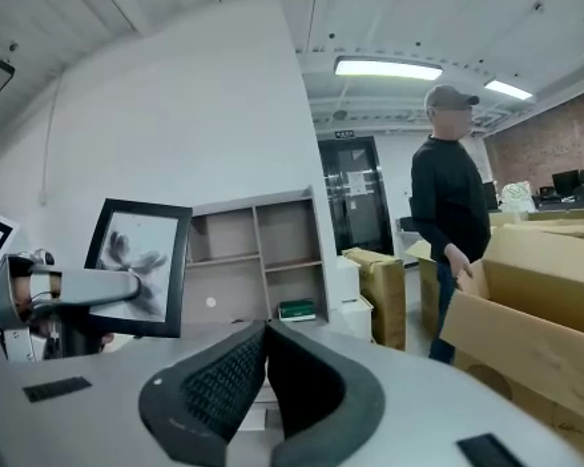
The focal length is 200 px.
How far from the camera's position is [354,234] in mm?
3857

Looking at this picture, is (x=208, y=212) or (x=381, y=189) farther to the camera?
(x=381, y=189)

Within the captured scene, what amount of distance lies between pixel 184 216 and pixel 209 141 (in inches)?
34.82

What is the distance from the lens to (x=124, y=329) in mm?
149

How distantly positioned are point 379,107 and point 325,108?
0.94 meters

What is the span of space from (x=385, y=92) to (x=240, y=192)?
293.7 centimetres

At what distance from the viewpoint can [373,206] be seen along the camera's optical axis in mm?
3853

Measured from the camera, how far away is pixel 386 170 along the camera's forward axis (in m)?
3.76

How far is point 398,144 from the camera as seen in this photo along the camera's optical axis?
3.74 meters

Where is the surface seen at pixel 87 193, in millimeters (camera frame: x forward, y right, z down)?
(868, -1279, -237)

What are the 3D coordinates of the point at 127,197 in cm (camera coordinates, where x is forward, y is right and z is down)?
(89.6, -92.4, -19.5)

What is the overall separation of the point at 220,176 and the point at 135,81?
95.9cm

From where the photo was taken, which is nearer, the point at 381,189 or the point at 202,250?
the point at 202,250

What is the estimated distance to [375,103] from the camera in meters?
2.57

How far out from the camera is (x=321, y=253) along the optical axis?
33.70 inches

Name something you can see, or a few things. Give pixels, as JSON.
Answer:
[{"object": "shelf", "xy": [265, 248]}]

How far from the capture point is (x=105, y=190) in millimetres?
881
